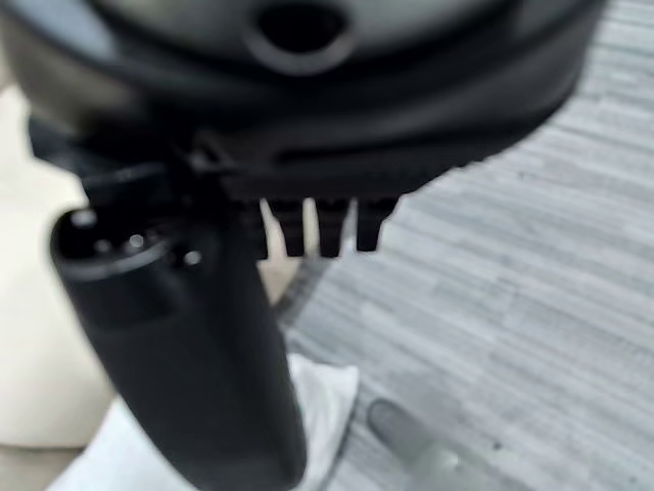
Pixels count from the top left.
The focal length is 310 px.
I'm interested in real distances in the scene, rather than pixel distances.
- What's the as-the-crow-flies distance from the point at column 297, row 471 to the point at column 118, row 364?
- 9.0 cm
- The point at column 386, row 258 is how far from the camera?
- 71.4 cm
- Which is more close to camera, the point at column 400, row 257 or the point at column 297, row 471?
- the point at column 297, row 471
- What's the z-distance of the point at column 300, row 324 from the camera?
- 68.5 cm
